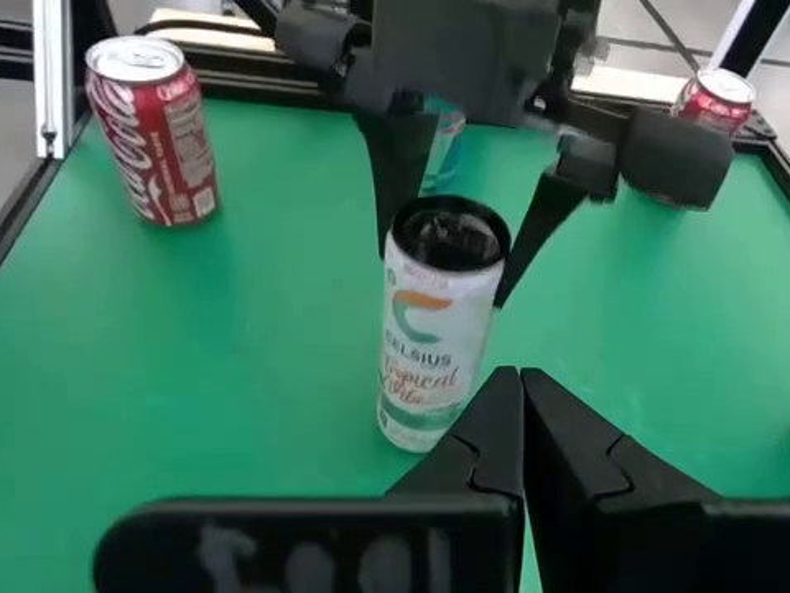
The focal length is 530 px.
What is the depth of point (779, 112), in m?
2.832
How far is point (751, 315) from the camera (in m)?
0.471
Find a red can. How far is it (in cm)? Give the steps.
Position in the image: (716, 98)
Opposite edges: (684, 87), (751, 111)
Size in pixels = √((751 - 684)² + (111 - 87)²) = 71 px
Actual size ≈ 6.2 cm
Depth = focal length × actual size / size in pixels = 530 × 6.2 / 71 = 46.3 cm
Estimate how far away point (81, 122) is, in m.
0.464
